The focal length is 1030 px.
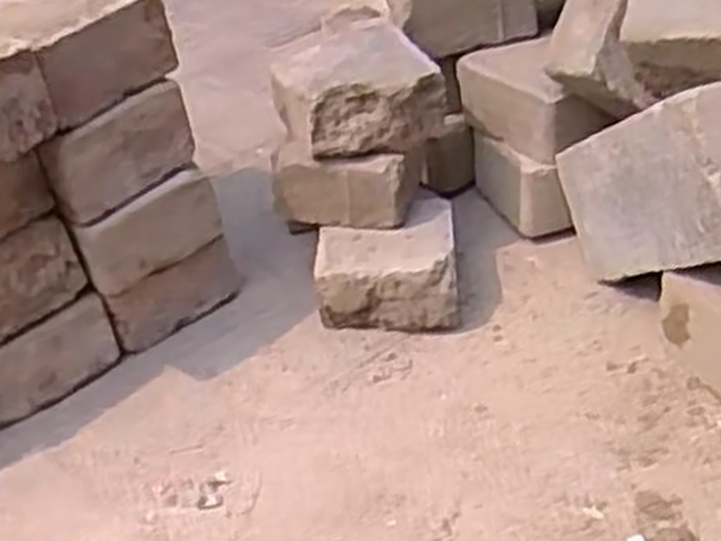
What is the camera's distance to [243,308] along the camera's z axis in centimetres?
80.3

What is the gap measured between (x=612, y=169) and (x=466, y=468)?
0.233 metres

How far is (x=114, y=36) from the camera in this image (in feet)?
2.198

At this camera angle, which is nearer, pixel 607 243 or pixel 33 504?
pixel 33 504

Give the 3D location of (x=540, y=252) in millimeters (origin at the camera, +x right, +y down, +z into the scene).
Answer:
(145, -15, 829)

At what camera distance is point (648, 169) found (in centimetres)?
66.9

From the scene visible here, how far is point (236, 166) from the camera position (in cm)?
98.8

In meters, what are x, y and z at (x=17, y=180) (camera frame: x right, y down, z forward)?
(-0.221, -0.058, 0.674)

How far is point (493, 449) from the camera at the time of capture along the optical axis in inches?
26.30

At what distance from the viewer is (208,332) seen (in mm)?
781

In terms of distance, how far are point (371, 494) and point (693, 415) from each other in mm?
215

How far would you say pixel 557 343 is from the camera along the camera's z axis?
0.746m

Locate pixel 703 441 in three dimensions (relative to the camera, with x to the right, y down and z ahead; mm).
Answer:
(215, 107, 641)

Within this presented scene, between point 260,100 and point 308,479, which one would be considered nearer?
point 308,479

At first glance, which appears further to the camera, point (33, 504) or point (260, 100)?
point (260, 100)

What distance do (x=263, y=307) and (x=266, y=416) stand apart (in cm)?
11.5

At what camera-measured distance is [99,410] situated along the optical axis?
0.731 m

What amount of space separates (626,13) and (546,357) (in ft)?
0.798

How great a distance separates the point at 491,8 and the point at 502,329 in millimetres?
260

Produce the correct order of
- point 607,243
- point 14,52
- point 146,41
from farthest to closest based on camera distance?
point 607,243 → point 146,41 → point 14,52

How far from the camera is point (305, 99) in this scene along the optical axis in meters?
0.723

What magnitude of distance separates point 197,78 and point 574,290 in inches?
21.81

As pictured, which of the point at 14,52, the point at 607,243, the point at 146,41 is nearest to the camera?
the point at 14,52
